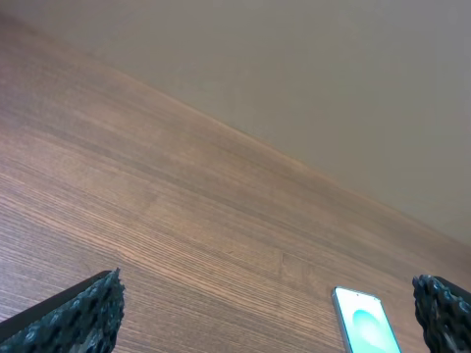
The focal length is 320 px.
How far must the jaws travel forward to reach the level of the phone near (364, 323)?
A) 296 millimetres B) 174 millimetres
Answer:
B
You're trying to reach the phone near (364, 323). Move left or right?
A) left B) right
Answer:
B
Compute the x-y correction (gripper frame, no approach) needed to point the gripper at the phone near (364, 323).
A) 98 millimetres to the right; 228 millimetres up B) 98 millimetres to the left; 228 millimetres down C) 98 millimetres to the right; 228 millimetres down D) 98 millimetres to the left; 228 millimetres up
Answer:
C
